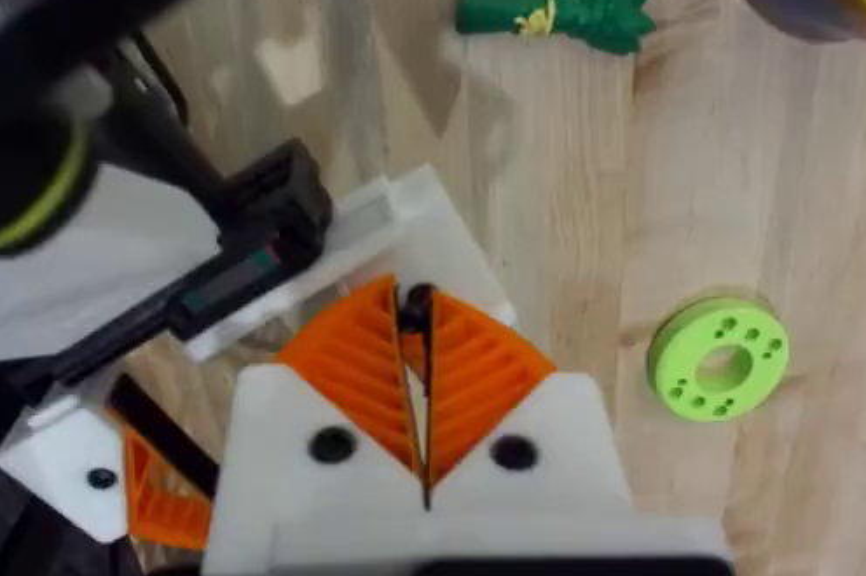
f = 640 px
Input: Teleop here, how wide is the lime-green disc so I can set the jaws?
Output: 8.8 centimeters.
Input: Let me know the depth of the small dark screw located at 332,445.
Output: 13.8 centimeters.
